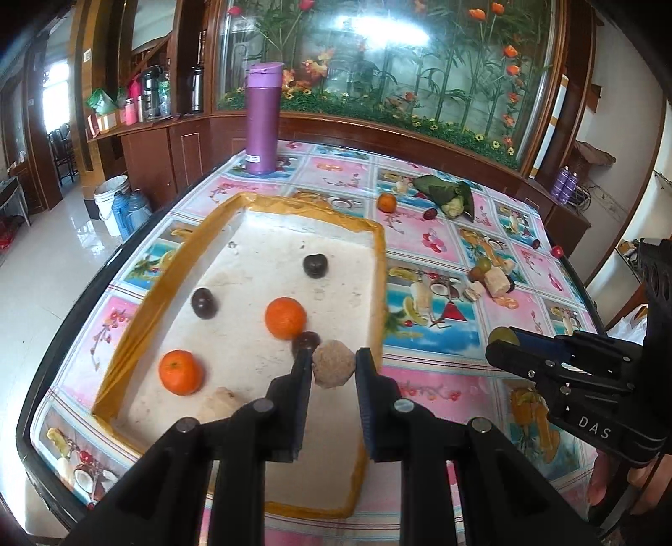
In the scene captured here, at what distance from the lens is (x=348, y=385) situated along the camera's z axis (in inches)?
7.78

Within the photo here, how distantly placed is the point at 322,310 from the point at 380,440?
0.186 meters

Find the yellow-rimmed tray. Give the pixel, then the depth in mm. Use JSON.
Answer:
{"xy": [380, 269], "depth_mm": 253}

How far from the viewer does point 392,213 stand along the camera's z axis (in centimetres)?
40.2

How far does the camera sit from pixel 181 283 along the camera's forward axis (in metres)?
0.216

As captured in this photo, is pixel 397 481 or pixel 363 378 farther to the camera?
pixel 397 481

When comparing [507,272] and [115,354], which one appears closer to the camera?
[115,354]

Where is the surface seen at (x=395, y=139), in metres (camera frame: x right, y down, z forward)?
(0.314, -0.741, 1.096)

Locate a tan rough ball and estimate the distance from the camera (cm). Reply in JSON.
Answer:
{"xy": [334, 364], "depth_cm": 11.5}

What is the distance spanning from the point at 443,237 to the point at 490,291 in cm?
12.3

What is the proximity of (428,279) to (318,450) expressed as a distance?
22.9 centimetres

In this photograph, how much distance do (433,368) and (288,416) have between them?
0.185m

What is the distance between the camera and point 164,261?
10.28 inches

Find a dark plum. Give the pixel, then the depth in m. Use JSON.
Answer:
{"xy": [305, 341], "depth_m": 0.197}

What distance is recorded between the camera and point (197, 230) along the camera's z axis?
0.230 m

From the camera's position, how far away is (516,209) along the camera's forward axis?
19.71 inches

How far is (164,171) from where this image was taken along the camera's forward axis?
1.142 meters

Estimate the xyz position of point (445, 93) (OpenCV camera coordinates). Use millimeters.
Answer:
(583, -1006, 939)

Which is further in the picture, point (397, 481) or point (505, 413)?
point (505, 413)

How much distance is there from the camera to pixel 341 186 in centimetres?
44.3
